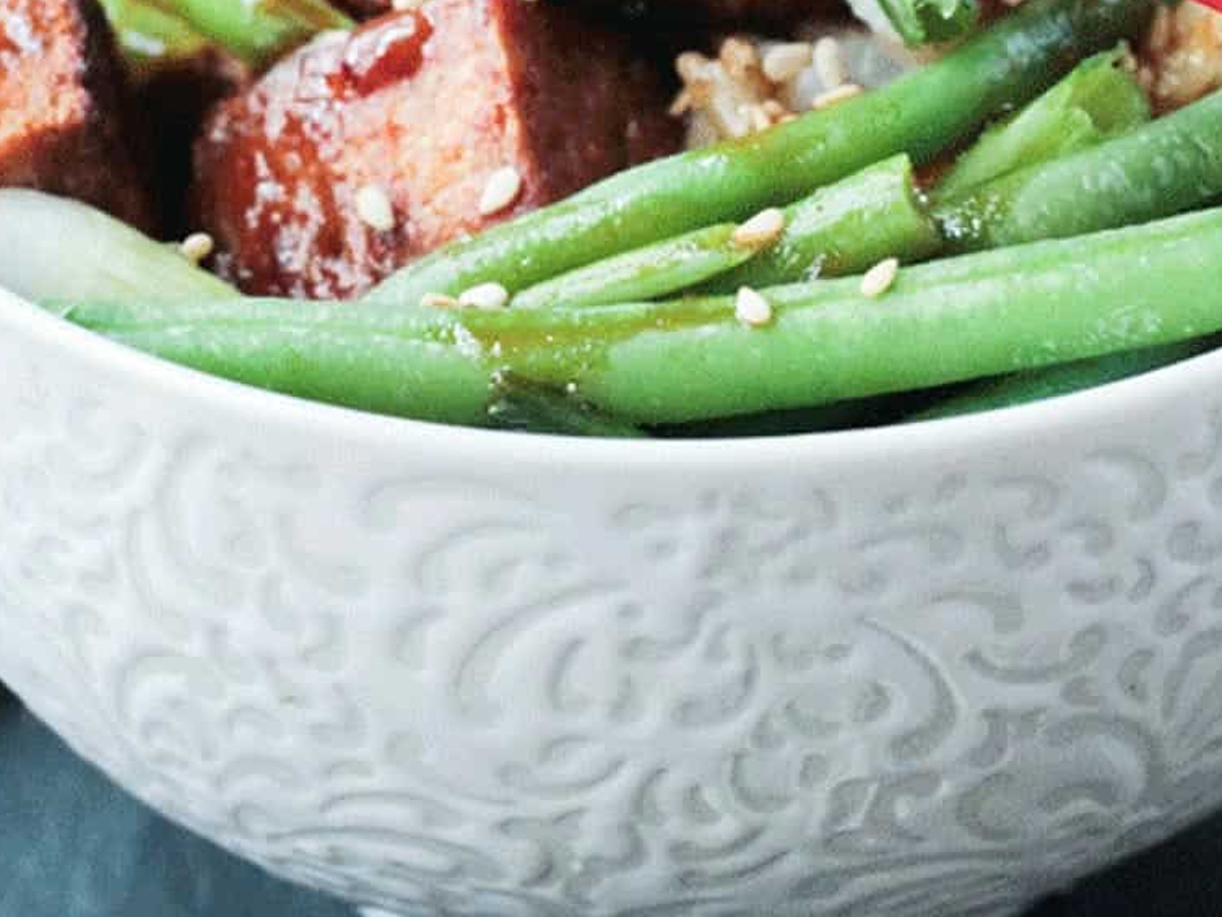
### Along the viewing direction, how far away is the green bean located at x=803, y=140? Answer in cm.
Approx. 40.1 cm

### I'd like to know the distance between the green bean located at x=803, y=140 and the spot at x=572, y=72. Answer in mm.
Approx. 22 mm

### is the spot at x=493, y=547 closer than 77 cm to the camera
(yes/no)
Yes

